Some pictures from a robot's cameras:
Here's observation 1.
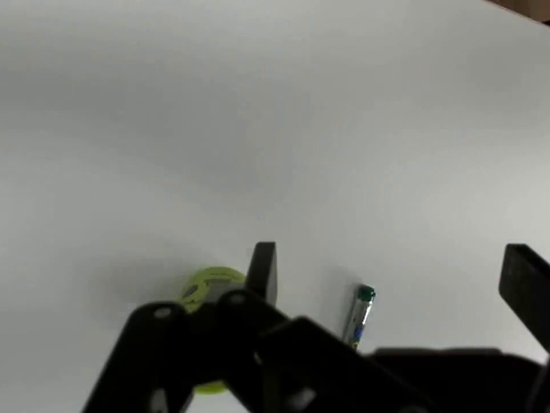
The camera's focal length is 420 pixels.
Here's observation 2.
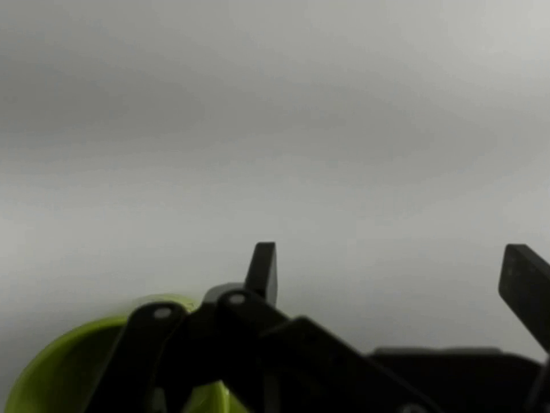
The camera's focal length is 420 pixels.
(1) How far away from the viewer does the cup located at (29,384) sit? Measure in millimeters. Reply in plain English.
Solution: I'd say 175 millimetres.
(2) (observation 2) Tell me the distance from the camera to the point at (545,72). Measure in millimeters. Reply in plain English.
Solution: The camera is 317 millimetres from the point at (545,72).
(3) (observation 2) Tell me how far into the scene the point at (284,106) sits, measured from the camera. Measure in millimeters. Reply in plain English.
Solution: Looks like 294 millimetres.
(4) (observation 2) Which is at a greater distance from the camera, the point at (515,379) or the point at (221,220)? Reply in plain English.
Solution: That's the point at (221,220).
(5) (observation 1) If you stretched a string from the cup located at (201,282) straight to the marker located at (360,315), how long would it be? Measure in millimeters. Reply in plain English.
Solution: Around 182 millimetres.
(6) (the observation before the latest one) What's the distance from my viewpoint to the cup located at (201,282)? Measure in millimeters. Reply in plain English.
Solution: 431 millimetres, roughly.
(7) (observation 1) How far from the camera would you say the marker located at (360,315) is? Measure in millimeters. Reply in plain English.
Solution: It's about 474 millimetres away.
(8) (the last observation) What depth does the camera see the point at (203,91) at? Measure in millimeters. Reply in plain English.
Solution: That's 289 millimetres.
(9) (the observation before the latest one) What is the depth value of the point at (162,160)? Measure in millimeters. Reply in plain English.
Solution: Maybe 433 millimetres.
